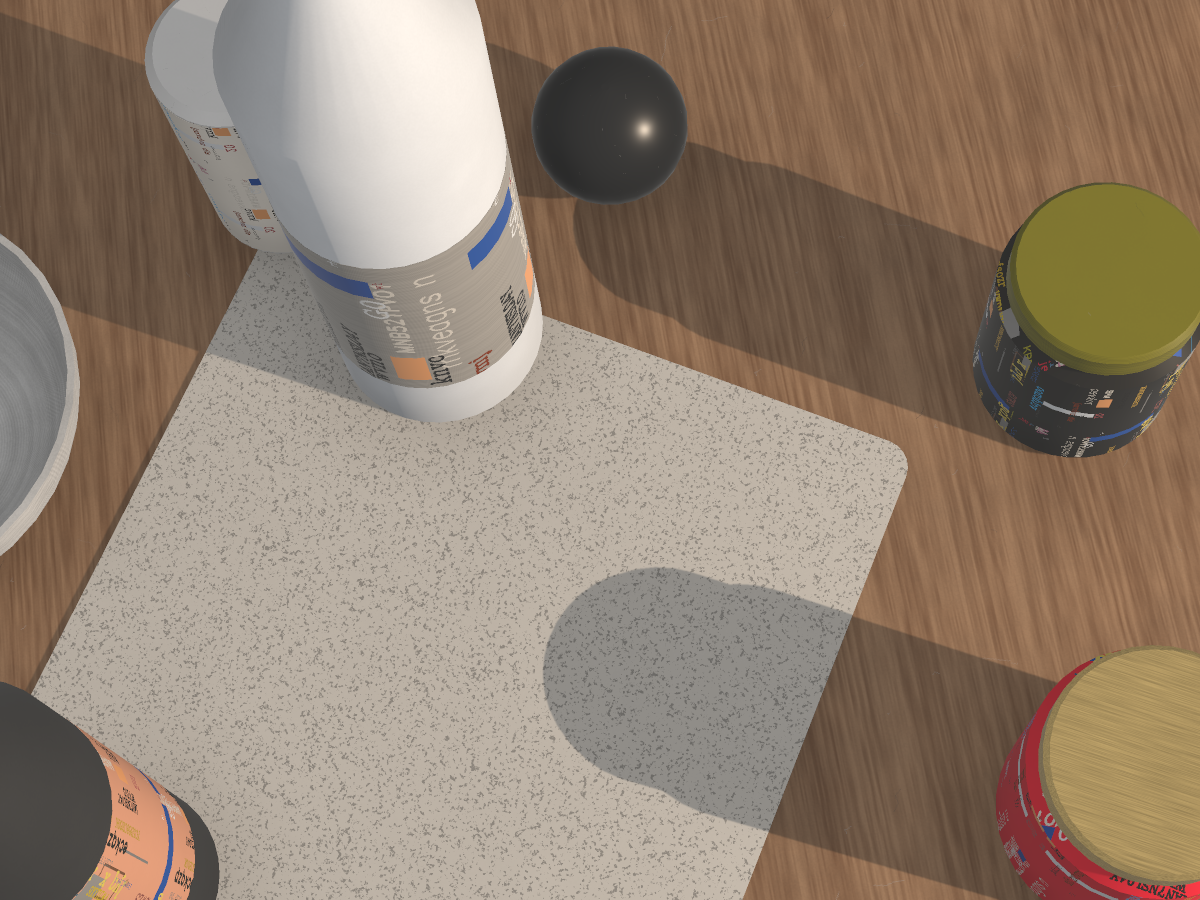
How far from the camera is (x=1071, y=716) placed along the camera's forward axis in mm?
700

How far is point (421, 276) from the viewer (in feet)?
2.394

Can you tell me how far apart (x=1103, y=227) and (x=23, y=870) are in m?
0.446

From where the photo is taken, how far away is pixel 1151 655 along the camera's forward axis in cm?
70.6

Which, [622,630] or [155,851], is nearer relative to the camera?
[155,851]

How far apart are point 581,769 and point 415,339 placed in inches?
7.21

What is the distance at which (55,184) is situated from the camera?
916mm

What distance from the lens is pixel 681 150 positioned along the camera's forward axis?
2.839 ft

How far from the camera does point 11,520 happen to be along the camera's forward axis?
0.791 metres

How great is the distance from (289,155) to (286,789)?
0.285 m

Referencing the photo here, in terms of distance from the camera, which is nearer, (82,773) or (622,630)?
(82,773)

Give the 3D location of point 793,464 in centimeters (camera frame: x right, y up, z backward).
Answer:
(8.0, -0.6, -84.9)

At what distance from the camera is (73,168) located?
0.918 metres

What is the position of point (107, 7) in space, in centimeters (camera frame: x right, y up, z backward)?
(-22.8, 20.5, -94.6)

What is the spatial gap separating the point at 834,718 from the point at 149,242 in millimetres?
365

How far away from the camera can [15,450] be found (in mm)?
867

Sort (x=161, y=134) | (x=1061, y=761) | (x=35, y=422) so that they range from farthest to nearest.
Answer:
(x=161, y=134) > (x=35, y=422) > (x=1061, y=761)

